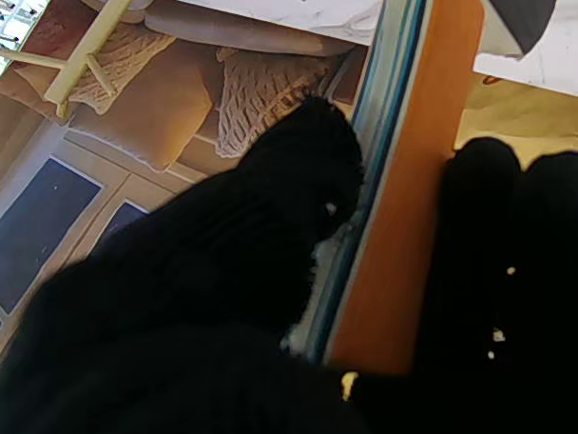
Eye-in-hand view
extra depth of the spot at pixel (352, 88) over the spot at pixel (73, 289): 0.540 metres.
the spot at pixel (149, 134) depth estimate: 0.791 metres.
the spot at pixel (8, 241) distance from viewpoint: 0.901 metres.
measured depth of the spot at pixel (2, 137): 1.097 metres.
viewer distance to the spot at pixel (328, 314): 0.098 metres.
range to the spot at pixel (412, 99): 0.101 metres.
